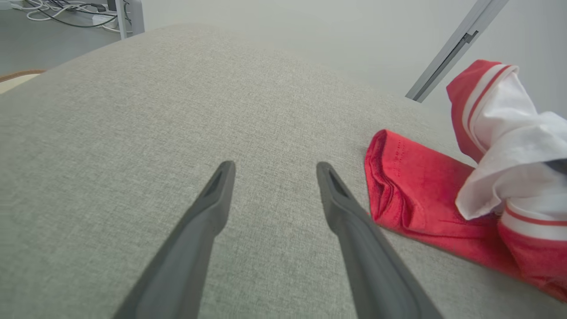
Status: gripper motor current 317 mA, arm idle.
Operator: Depth of the point located at (416, 186) from the viewer?
Robot: Approx. 191 mm.
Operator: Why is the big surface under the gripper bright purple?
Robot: It isn't purple; the surface is grey.
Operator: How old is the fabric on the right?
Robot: I can't tell the fabric's age from the photo.
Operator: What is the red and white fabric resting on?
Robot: The grey surface.
Operator: What's the range from the camera to the spot at (514, 206)?
Robot: Approx. 154 mm.
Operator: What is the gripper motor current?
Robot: The gripper motor current is 317 mA.
